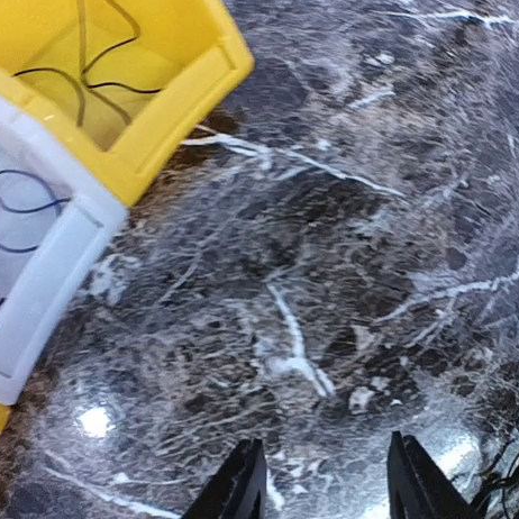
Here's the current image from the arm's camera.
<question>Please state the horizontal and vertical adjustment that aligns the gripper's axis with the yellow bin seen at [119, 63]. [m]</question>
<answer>You'd move 0.146m to the left and 0.117m up.</answer>
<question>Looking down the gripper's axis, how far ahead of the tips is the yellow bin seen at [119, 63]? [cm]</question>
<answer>About 19.9cm along the axis.</answer>
